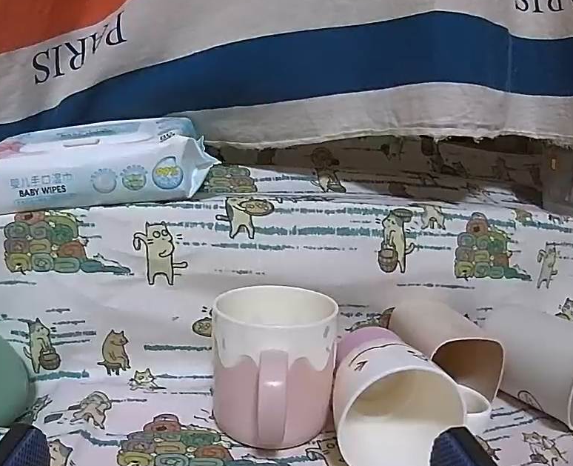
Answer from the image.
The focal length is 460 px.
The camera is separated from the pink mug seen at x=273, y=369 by 25.3 cm.
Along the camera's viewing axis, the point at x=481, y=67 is 36.0 cm out.
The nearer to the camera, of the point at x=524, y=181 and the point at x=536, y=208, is the point at x=536, y=208.
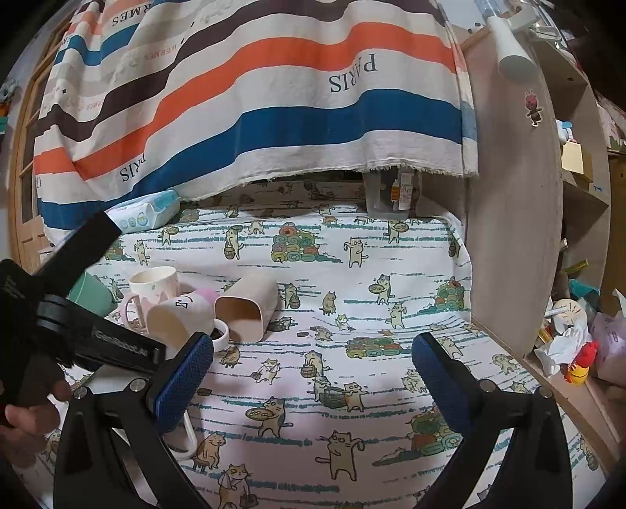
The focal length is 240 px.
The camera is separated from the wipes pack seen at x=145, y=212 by 35.7 cm.
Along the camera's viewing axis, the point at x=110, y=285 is 39.2 cm out.
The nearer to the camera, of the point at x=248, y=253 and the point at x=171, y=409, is the point at x=171, y=409.
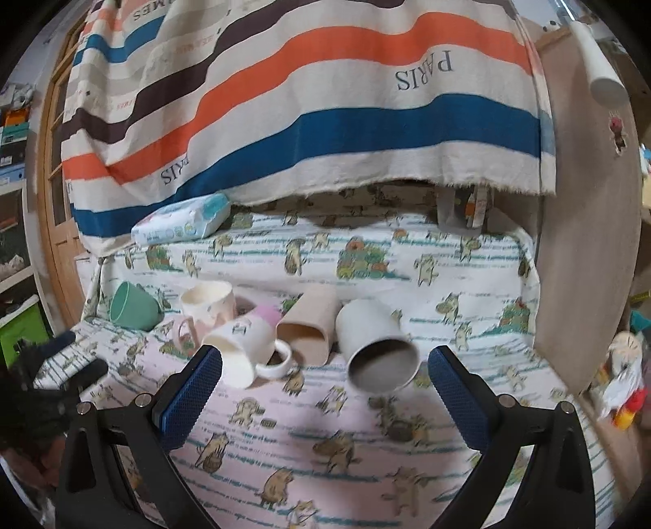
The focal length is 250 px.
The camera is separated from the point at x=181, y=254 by 40.1 cm.
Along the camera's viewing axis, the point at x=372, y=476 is 16.1 cm out.
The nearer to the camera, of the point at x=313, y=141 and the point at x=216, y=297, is the point at x=313, y=141.
